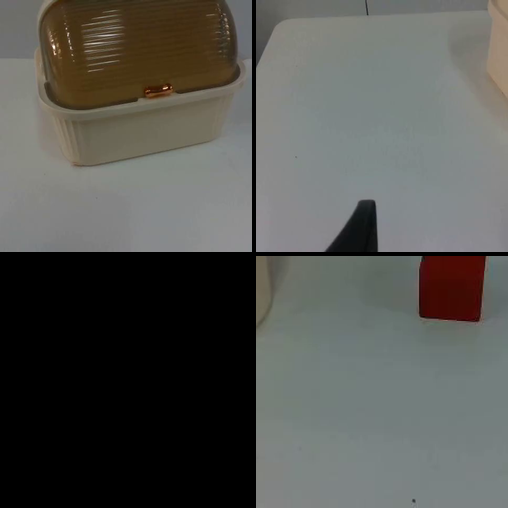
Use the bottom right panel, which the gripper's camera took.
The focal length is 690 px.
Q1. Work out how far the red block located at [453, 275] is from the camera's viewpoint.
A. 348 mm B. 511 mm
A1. B

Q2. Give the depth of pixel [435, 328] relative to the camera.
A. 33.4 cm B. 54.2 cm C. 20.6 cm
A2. B

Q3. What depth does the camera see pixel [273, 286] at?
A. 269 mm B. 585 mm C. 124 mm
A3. B

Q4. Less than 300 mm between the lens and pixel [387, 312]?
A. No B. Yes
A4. A

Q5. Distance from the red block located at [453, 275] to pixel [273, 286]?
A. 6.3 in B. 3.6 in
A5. A

